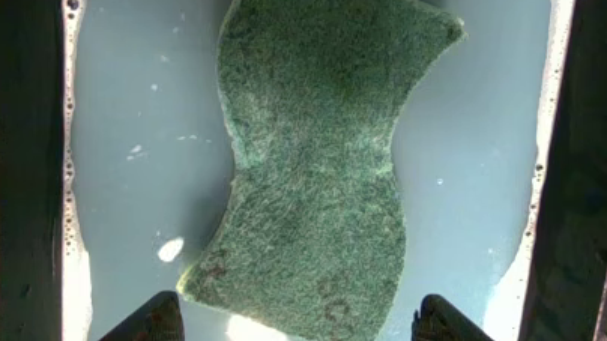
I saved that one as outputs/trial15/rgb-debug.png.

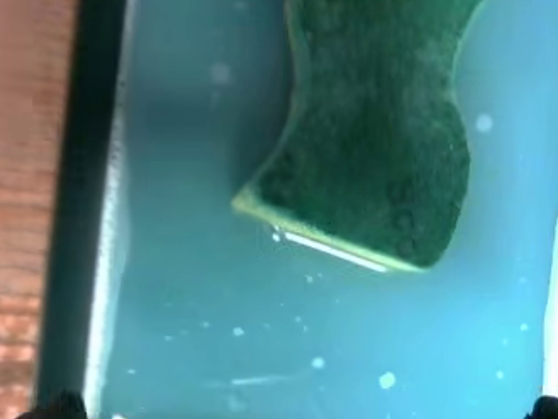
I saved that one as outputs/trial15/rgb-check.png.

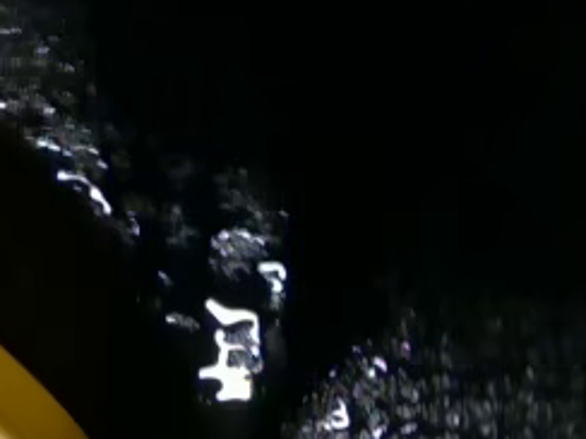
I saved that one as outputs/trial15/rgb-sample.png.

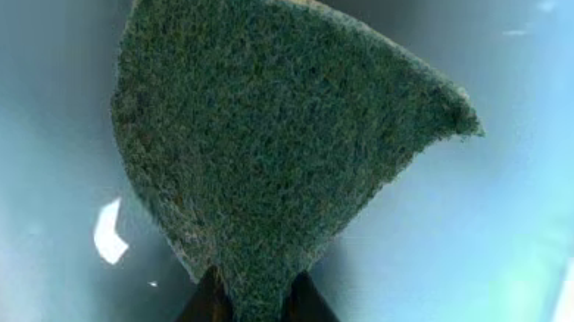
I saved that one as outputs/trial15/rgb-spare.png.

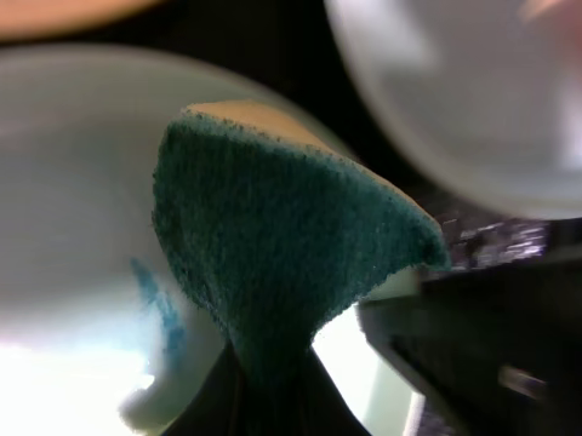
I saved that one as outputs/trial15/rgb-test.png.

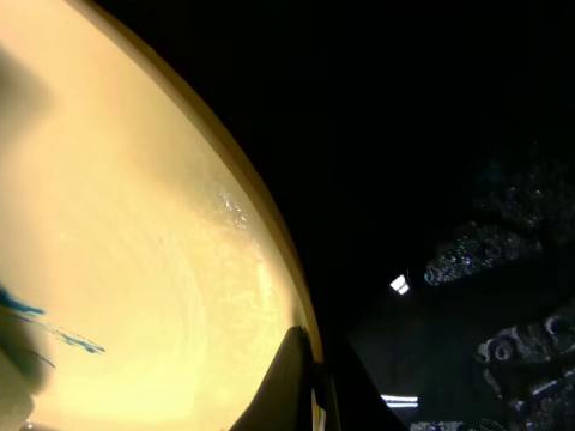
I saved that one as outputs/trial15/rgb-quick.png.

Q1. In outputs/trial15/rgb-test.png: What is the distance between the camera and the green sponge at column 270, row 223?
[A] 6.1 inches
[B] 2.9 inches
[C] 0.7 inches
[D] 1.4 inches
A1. [B]

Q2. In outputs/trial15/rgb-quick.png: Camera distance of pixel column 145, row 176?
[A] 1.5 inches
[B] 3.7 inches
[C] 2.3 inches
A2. [B]

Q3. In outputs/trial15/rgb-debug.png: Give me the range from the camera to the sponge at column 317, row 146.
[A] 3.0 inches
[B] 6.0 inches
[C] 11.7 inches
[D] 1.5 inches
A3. [B]

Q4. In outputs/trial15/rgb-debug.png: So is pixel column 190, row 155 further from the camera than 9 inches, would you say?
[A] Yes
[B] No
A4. [B]

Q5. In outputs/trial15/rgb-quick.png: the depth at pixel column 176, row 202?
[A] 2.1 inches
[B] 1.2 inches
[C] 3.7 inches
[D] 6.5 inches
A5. [C]

